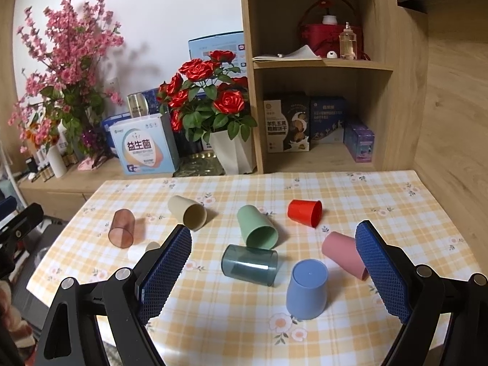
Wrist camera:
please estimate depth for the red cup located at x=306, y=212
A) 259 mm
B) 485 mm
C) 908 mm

B) 485 mm

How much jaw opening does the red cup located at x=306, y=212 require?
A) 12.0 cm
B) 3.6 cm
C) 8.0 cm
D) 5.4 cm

D) 5.4 cm

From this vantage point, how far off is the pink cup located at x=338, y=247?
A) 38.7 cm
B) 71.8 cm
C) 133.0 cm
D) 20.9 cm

A) 38.7 cm

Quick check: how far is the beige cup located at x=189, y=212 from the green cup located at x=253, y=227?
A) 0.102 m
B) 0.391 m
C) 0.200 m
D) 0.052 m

C) 0.200 m

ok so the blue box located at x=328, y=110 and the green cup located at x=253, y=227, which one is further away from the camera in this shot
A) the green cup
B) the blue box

B) the blue box

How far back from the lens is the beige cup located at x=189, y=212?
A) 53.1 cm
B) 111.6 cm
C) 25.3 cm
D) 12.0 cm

A) 53.1 cm

